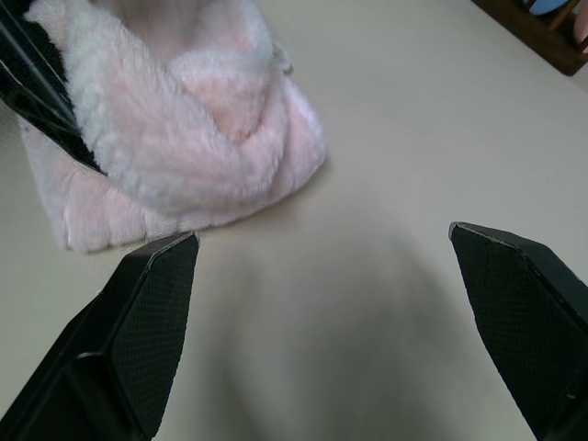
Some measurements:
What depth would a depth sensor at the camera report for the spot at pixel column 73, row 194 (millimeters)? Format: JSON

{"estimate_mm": 141}

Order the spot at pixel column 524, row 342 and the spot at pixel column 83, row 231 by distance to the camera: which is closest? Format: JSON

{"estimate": "spot at pixel column 524, row 342"}

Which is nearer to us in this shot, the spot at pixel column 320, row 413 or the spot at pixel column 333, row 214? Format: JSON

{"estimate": "spot at pixel column 320, row 413"}

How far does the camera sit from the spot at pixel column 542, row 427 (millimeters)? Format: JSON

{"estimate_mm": 66}

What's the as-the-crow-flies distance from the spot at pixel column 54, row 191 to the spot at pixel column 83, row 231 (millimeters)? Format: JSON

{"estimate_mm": 21}

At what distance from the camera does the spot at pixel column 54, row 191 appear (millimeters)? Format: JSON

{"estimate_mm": 140}

